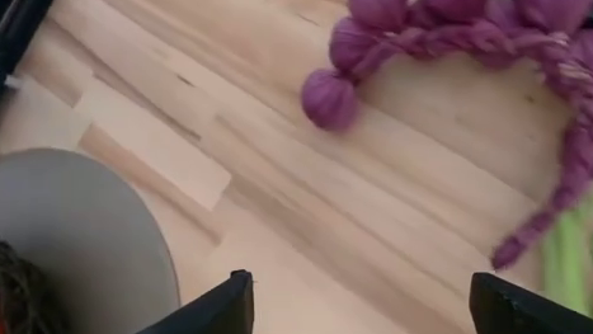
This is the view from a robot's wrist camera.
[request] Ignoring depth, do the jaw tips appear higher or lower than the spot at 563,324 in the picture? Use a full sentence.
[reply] The jaw tips are higher in the picture.
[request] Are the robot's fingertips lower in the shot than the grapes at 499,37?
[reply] Yes.
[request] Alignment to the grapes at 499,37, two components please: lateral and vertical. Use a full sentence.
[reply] To point right at the grapes at 499,37, I need to shift 108 millimetres to the right and 73 millimetres up.
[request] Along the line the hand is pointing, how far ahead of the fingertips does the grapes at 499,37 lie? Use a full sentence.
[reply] The axial distance from the jaws to the grapes at 499,37 is 213 millimetres.
